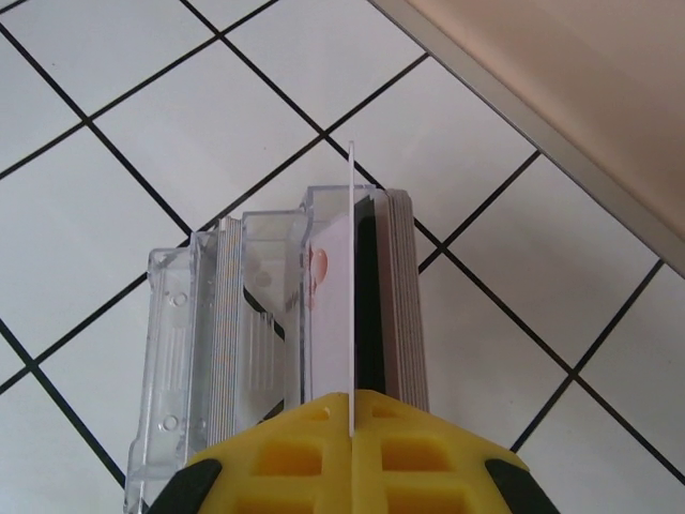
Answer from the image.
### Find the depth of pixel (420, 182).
25.7 centimetres

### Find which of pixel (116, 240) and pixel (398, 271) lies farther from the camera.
pixel (116, 240)

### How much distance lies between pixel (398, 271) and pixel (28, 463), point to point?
20.1 centimetres

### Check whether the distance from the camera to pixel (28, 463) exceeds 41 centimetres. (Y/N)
N

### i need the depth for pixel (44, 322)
21.4 centimetres

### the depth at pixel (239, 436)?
7.1 centimetres

